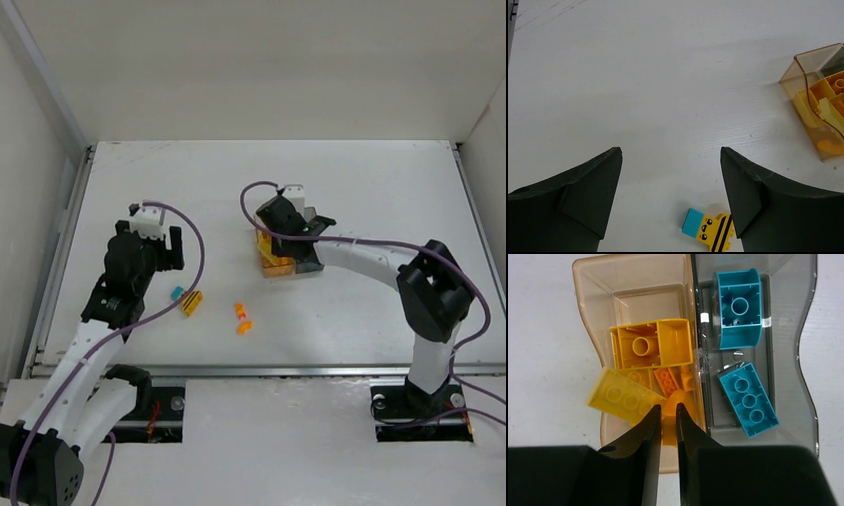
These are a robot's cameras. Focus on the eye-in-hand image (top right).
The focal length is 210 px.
the striped yellow brick at pixel (718, 233) sideways correction - 6 centimeters to the right
tool tip to the teal brick at pixel (693, 221) - 15 centimeters
